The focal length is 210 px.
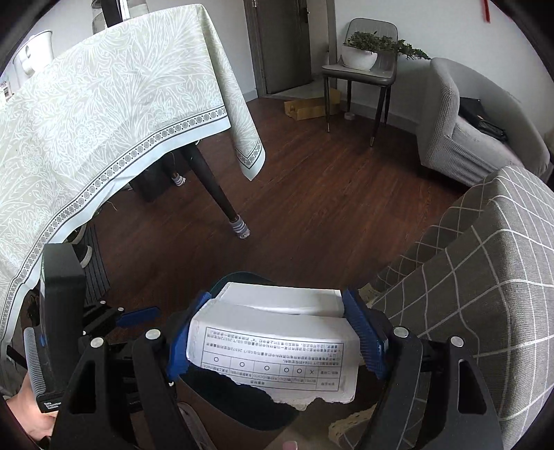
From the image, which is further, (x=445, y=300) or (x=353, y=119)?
(x=353, y=119)

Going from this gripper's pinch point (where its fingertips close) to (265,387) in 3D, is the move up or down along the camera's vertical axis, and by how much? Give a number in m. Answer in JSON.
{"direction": "down", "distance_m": 0.027}

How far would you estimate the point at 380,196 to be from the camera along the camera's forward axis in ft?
2.73

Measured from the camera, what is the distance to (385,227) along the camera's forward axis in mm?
728

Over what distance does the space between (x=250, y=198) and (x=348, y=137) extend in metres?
0.76

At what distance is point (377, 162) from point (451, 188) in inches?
17.80

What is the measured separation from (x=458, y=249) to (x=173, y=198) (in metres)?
1.08

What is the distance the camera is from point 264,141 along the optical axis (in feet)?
3.96

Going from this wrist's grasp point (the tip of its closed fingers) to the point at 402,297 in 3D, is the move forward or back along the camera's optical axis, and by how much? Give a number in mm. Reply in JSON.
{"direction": "forward", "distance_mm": 51}

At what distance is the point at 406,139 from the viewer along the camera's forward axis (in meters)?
1.14

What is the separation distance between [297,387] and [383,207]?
85.6 centimetres

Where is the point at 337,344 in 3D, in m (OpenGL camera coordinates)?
(0.026, -0.048, -0.080)

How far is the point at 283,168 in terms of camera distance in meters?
1.01

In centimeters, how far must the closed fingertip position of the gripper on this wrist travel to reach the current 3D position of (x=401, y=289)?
14.4

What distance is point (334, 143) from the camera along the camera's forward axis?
3.691 ft

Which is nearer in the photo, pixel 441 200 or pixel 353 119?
pixel 441 200

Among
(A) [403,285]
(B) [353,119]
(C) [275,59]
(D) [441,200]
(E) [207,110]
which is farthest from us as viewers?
(C) [275,59]

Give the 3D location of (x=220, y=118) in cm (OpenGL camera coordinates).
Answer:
(-10.5, 21.6, -35.0)

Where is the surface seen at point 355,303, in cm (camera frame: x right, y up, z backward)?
(3.8, -3.4, -9.4)

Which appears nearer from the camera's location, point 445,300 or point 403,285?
point 445,300

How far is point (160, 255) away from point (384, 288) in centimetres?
77.7

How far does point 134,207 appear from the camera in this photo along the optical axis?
0.97m

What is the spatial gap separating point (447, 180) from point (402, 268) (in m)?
0.96

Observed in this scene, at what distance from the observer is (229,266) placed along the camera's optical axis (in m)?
0.70

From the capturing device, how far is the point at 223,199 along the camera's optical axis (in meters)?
0.62

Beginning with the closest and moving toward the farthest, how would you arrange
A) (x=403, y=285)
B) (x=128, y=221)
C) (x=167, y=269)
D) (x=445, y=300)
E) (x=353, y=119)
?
(x=445, y=300) < (x=403, y=285) < (x=167, y=269) < (x=128, y=221) < (x=353, y=119)

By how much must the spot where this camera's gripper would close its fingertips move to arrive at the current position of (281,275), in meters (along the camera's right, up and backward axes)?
(0.014, -0.096, -0.532)
